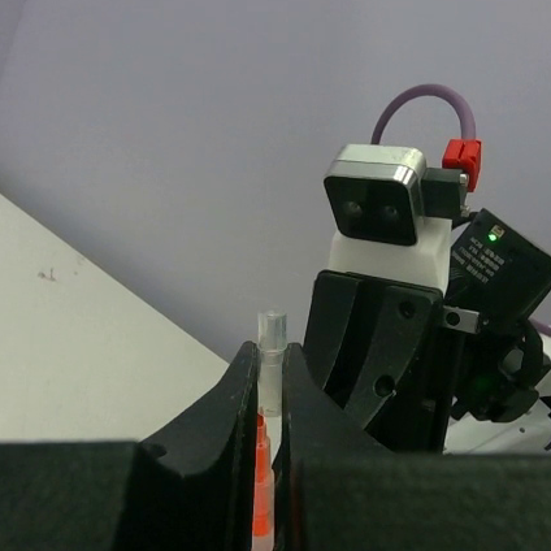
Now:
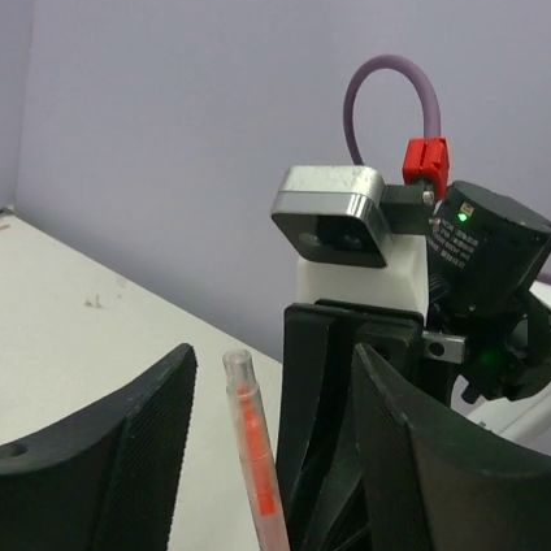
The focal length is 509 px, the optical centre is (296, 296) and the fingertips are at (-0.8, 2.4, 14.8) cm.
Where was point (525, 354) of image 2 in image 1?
[514, 378]
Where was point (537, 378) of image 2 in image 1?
[519, 404]
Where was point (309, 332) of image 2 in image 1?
[340, 287]
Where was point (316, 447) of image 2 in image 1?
[331, 392]
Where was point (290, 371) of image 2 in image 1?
[316, 320]
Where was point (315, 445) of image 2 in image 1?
[330, 389]
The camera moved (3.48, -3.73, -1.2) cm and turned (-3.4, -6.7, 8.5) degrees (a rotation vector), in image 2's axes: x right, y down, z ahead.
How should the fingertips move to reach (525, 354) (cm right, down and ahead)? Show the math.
Match in image 1: (514, 378)
Lens distortion: small
Corrected for the turn = (514, 378) rotated by (3.4, 6.7, -8.5) degrees = (595, 312)
Disparity in x = 595 - 525 = 70 px
Pixels from centre = 595 - 296 = 299 px
Depth = (focal length * move right - pixels from centre * move ahead) / disparity = (509 * 3.48 - 299 * (-1.2)) / 70 = (1771.32 - (-358.8)) / 70 = 2130.12 / 70 = 30.4 cm
Right of the camera = (x - centre x) * depth / focal length = (525 - 296) * 30.4 / 509 = 13.7 cm
Down from the camera = (y - centre y) * depth / focal length = (354 - 296) * 30.4 / 509 = 3.5 cm
From the fingertips = (right, down, depth) - fingertips = (13.7, 3.5, 30.4) - (-0.8, 2.4, 14.8) = (14.5, 1.1, 15.6) cm
Is that point where the fingertips would close? no
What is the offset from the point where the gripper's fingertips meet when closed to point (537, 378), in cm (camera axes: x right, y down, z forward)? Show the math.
Match in image 1: (519, 404)
Lens distortion: small
Corrected for the turn = (519, 404) rotated by (3.4, 6.7, -8.5) degrees = (604, 338)
Disparity in x = 604 - 537 = 67 px
Pixels from centre = 604 - 296 = 308 px
Depth = (focal length * move right - pixels from centre * move ahead) / disparity = (509 * 3.48 - 308 * (-1.2)) / 67 = (1771.32 - (-369.6)) / 67 = 2140.92 / 67 = 32.0 cm
Right of the camera = (x - centre x) * depth / focal length = (537 - 296) * 32.0 / 509 = 15.2 cm
Down from the camera = (y - centre y) * depth / focal length = (378 - 296) * 32.0 / 509 = 5.2 cm
From the fingertips = (right, down, depth) - fingertips = (15.2, 5.2, 32.0) - (-0.8, 2.4, 14.8) = (16.0, 2.8, 17.2) cm
Is that point where the fingertips would close? no
